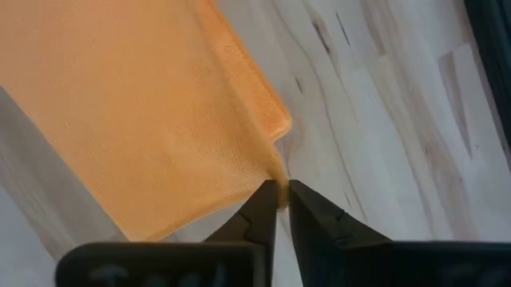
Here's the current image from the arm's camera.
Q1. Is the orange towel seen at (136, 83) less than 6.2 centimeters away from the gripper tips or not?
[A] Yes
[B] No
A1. B

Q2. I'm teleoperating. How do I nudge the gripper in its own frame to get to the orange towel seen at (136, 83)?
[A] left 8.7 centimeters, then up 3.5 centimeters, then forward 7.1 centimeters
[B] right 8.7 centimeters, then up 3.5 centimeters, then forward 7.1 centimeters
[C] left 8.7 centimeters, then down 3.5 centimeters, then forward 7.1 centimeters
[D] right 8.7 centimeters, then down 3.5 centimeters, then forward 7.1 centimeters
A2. A

